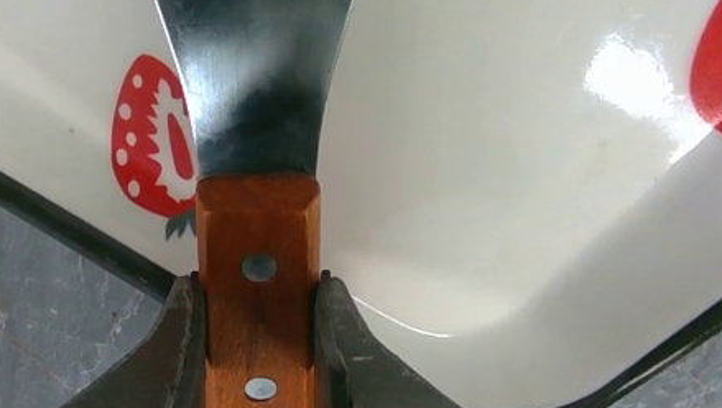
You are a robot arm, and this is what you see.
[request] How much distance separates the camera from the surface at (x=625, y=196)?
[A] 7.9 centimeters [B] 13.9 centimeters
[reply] B
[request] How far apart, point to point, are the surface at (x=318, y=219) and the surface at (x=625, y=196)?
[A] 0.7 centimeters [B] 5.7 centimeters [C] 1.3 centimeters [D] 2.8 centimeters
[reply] B
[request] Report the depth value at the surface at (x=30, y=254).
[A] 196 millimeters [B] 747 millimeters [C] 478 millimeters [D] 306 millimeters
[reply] A
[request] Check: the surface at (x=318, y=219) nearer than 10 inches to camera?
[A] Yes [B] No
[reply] A
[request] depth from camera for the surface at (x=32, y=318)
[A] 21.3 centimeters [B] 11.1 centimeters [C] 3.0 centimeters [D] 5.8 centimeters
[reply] A
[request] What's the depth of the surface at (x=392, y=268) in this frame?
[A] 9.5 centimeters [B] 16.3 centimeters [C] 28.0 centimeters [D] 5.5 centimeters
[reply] B
